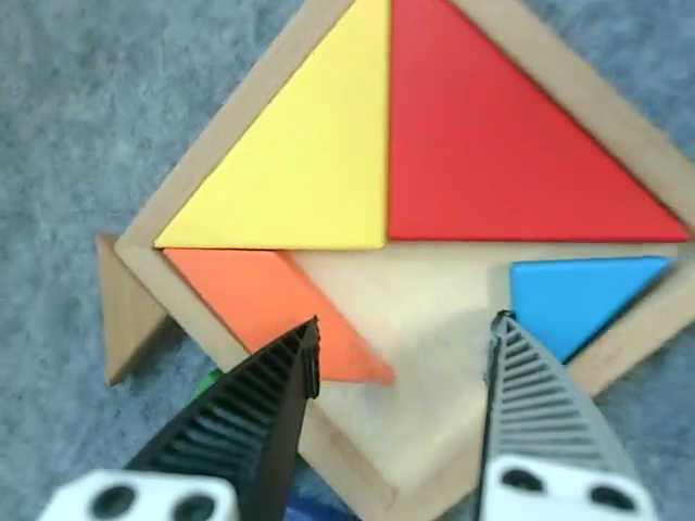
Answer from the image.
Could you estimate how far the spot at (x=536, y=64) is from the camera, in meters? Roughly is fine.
0.11 m
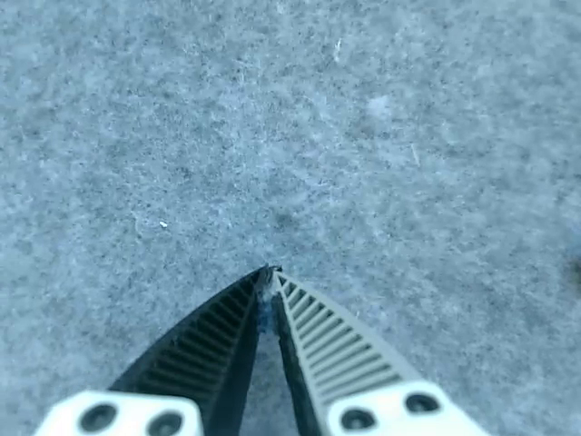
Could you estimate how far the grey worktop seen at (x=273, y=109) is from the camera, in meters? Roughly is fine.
0.13 m
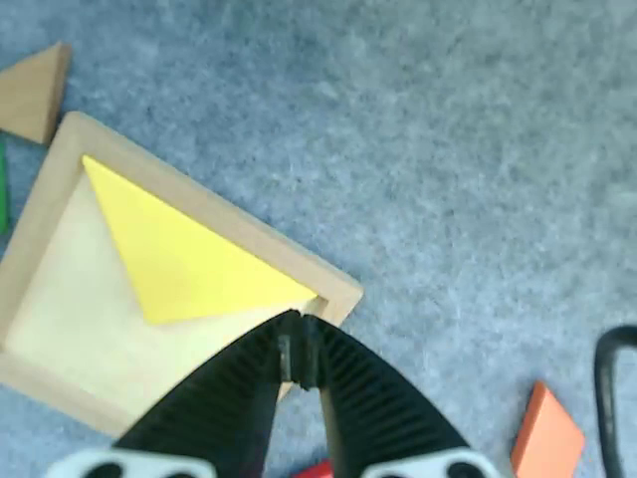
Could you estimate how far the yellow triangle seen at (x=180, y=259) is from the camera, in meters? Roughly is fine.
0.17 m
